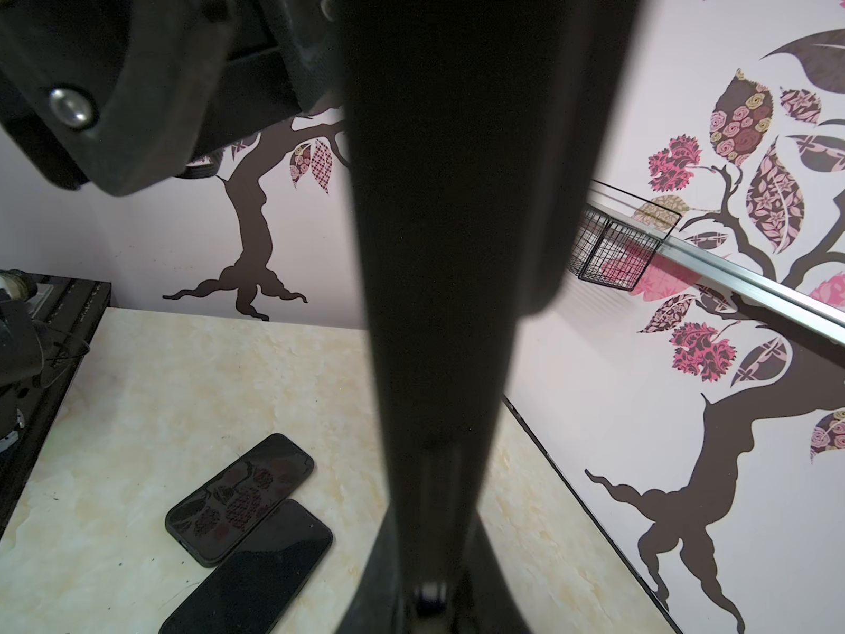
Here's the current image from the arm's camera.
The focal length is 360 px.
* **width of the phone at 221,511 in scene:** 7.1 cm
